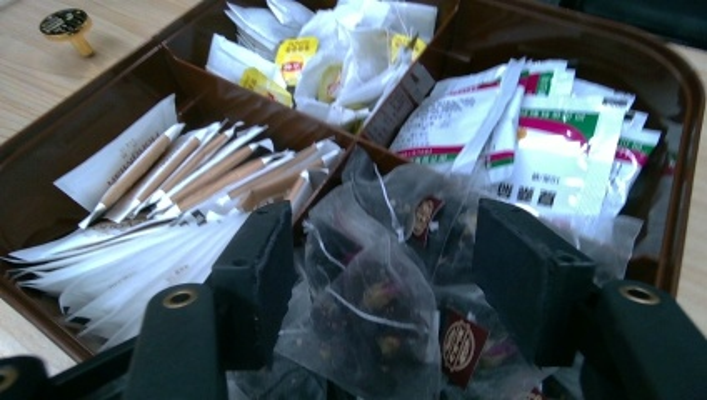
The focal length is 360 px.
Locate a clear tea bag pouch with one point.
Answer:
(376,309)

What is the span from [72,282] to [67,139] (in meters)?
0.08

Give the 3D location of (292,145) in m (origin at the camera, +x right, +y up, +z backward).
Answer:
(-0.031, 0.028, -0.187)

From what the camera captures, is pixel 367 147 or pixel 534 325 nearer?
pixel 534 325

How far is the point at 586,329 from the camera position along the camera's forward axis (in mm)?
67

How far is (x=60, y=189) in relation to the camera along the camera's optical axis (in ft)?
0.58

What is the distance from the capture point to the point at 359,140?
0.17 metres

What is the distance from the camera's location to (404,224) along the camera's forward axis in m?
0.15

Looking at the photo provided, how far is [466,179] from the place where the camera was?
155 mm

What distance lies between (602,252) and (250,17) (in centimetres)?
22.7

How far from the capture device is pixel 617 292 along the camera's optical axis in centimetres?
6.4

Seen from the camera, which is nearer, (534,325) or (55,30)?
(534,325)

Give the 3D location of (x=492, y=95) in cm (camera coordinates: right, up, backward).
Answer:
(7.2, 5.4, -18.7)

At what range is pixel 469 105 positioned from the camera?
0.630 feet

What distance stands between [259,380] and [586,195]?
15.4 cm

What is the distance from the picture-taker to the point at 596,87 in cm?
19.7

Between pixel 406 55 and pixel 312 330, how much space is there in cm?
15.0

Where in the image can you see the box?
(681, 125)

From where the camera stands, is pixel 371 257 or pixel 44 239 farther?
pixel 44 239
